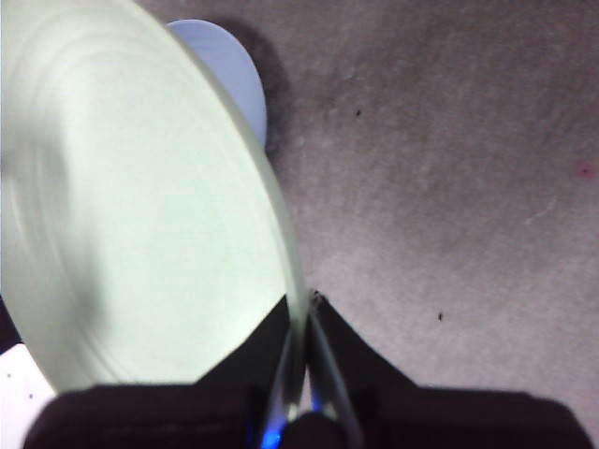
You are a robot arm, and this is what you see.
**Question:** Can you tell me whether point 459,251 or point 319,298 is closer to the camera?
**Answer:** Point 319,298, it seems.

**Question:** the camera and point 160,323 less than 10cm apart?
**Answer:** No.

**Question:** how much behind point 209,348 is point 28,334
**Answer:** by 4.0cm

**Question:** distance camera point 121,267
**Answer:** Estimated at 19.0cm.

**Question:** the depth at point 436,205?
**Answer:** The camera is 30.6cm from point 436,205.

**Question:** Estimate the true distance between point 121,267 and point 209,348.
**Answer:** Just about 5.6cm.

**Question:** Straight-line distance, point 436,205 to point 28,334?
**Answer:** About 26.1cm.

